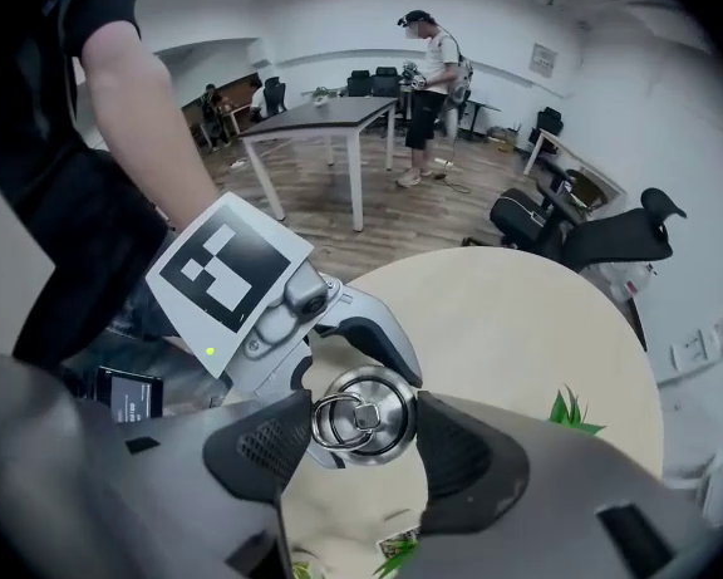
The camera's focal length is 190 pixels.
Measure the straight-line distance from the surface at (x=468, y=158) to the surface at (x=478, y=194).
The actual distance between the surface at (x=468, y=158) and the surface at (x=478, y=194) is close to 3 feet.
In this picture, how far from the camera is the surface at (x=382, y=155)?
In camera coordinates, the surface at (x=382, y=155) has a depth of 7 feet.
Give me the range from the camera to the surface at (x=483, y=230).
Looking through the camera, the surface at (x=483, y=230) is about 5 feet away.
Hey, which is nearer the camera, the surface at (x=319, y=245) or the surface at (x=468, y=158)?
Of the surface at (x=468, y=158) and the surface at (x=319, y=245), the one nearer the lens is the surface at (x=319, y=245).
Compute the depth of the surface at (x=495, y=173) in camera coordinates.
The range from the camera to the surface at (x=495, y=173) is 6 feet.
When you look at this photo, can you tell me which of the two, the surface at (x=429, y=322) or the surface at (x=478, y=194), is positioned farther away from the camera that took it?
Comparing the surface at (x=478, y=194) and the surface at (x=429, y=322), the more distant object is the surface at (x=478, y=194).
Quick check: how far is the surface at (x=382, y=155) from the surface at (x=429, y=322)?
The direct distance between the surface at (x=382, y=155) and the surface at (x=429, y=322) works out to 9 feet.
